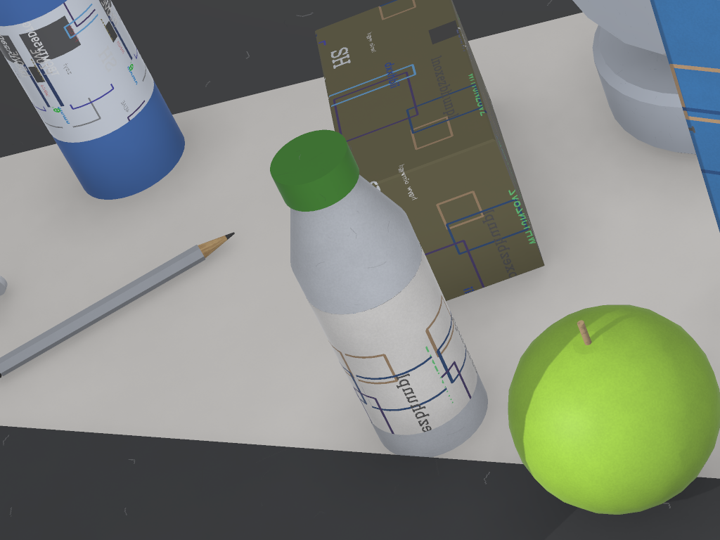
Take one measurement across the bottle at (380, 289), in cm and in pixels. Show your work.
Physical size ≈ 4.7 cm
Endpoints: (317, 319), (430, 267)
Apparent size = sqrt((430 - 317)^2 + (319 - 267)^2) = 124 px
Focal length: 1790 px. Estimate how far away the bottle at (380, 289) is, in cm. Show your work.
Depth = focal length * physical size / apparent size = 1790 * 4.7 / 124 = 67.8 cm
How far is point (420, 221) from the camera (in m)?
0.75
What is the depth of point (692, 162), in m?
0.79
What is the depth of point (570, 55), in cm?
88.2
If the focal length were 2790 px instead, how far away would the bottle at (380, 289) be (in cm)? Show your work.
Depth = focal length * physical size / apparent size = 2790 * 4.7 / 124 = 105.8 cm
